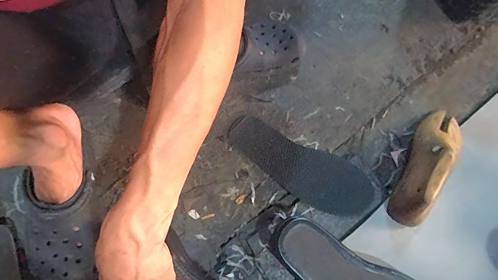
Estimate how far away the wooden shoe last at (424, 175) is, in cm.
50.8
